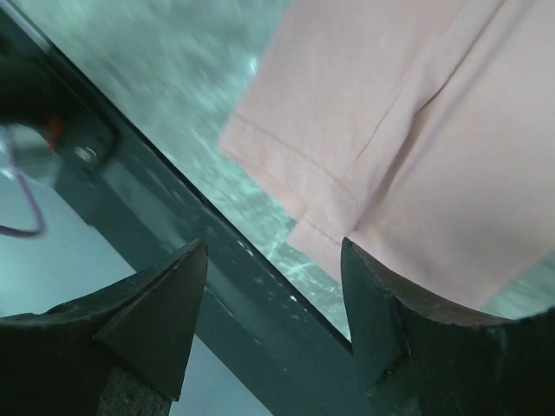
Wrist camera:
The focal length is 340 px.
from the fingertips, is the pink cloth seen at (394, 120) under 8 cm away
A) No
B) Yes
A

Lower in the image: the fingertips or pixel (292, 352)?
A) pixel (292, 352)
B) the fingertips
A

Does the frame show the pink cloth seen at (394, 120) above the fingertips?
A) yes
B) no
A

